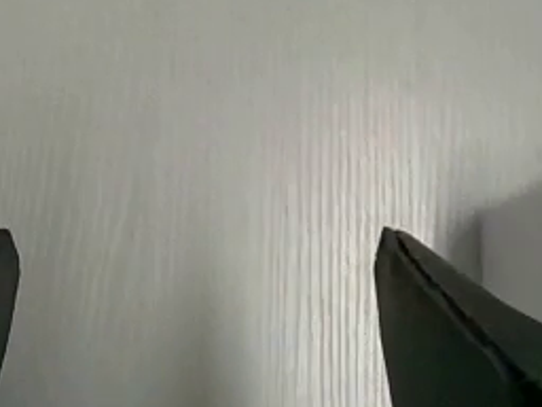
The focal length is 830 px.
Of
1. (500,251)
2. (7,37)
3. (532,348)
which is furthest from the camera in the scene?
(7,37)

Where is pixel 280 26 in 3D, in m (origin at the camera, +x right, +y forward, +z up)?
(0.003, 0.299, 0.064)

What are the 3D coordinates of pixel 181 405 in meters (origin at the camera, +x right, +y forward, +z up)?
(-0.030, 0.278, -0.067)

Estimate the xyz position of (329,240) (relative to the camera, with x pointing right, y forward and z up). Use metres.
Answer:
(0.020, 0.289, -0.012)

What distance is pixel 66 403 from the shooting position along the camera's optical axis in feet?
0.902

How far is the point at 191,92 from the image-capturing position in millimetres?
293

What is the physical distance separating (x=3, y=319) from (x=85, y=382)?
138mm

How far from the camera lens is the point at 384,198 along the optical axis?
0.292 metres

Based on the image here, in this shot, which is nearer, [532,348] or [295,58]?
[532,348]

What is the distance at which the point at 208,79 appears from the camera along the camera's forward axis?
0.294 m

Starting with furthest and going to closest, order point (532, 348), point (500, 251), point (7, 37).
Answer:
point (7, 37), point (500, 251), point (532, 348)

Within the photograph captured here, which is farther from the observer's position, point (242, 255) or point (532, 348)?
point (242, 255)

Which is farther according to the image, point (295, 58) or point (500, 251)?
point (295, 58)

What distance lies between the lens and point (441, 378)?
111 millimetres

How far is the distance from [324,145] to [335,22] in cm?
4.6

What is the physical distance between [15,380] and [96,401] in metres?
0.028

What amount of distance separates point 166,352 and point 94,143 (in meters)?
0.076

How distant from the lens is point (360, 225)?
29.0cm

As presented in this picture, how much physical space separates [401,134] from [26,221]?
134 millimetres

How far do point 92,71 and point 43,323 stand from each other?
0.293 ft

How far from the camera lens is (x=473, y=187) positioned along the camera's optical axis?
0.967 ft

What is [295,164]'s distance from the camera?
29.2 cm

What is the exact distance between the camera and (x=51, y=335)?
0.912ft
